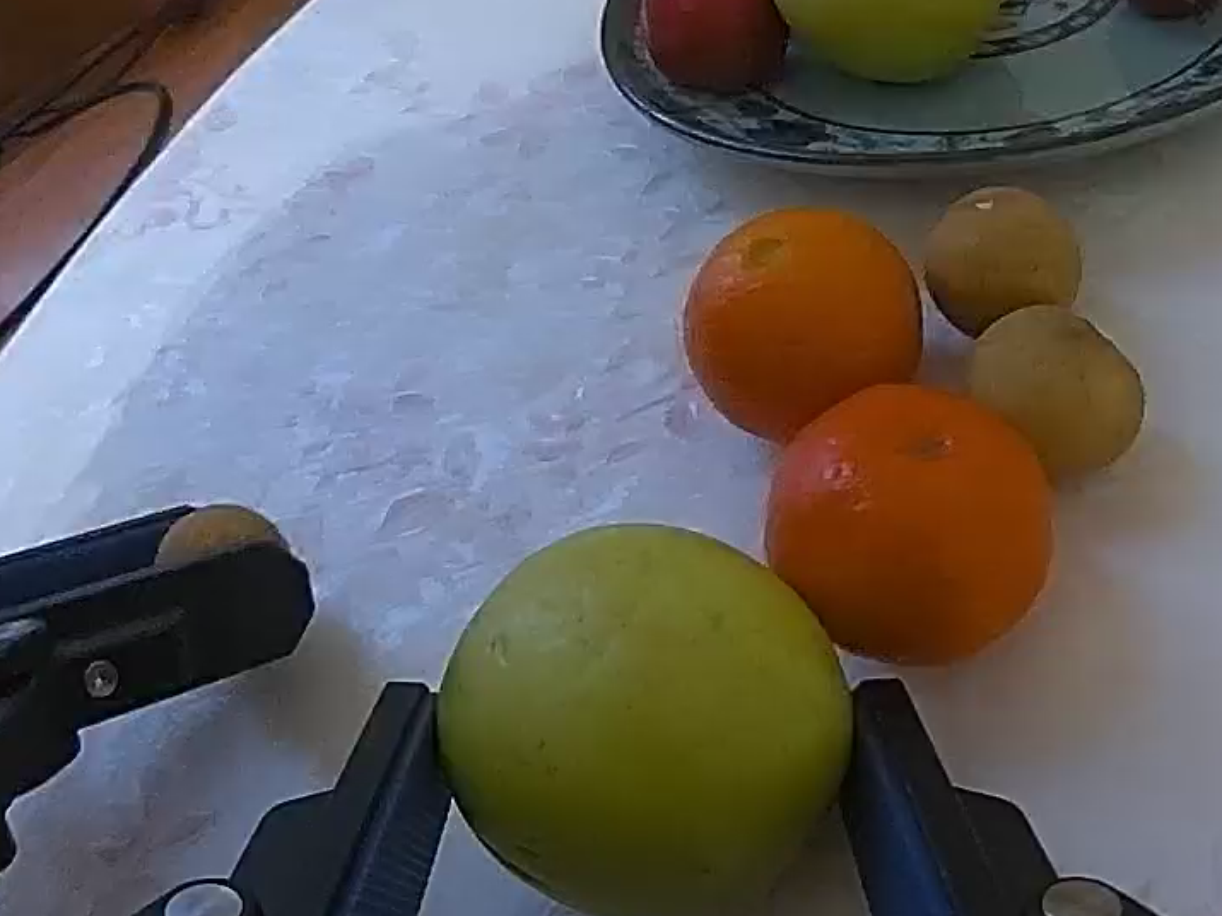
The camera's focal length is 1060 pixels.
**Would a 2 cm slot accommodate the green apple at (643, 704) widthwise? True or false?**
false

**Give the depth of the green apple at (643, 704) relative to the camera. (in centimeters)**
10.0 cm

